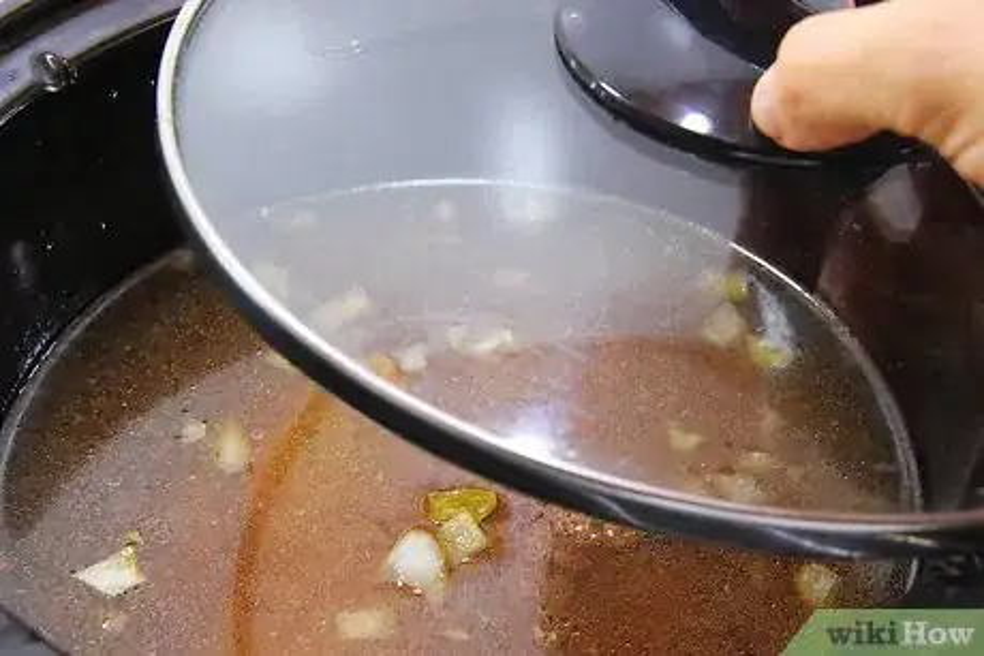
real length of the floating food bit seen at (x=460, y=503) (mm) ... 19
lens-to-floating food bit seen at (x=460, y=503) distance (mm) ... 546
